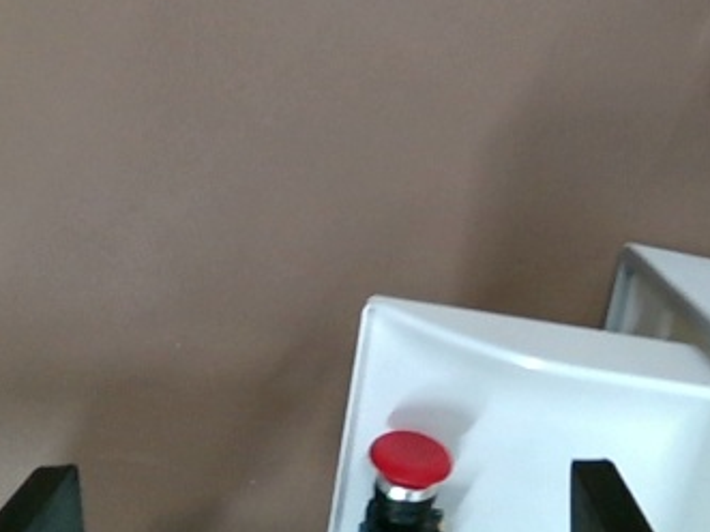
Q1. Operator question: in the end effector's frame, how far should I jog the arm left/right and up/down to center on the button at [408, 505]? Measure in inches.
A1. 1.0 in right and 4.4 in down

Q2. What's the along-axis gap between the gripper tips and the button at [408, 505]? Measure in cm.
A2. 19.4 cm

